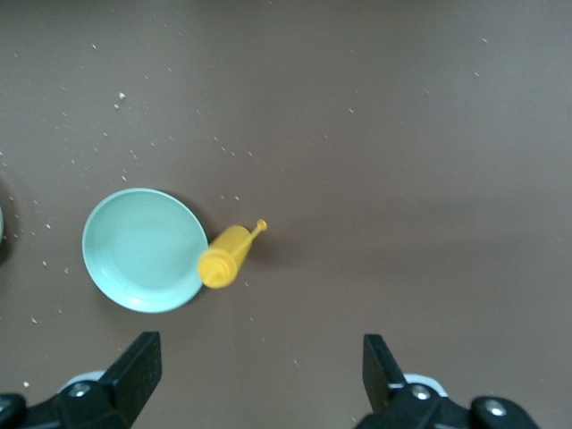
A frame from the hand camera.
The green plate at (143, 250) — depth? 55.2 cm
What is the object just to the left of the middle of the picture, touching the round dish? A small yellow bottle-shaped object
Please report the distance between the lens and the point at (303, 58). 49.7 cm
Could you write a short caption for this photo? A robot gripper hovers over a speckled brown-grey surface holding a pale turquoise dish and a small yellow object.
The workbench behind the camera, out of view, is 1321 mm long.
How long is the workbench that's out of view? 1321 mm
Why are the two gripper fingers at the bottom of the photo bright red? They aren't red; the gripper fingers are black.
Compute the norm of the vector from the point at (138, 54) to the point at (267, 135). 22.1 cm
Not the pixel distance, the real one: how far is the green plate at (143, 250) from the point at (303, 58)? 38.4 cm
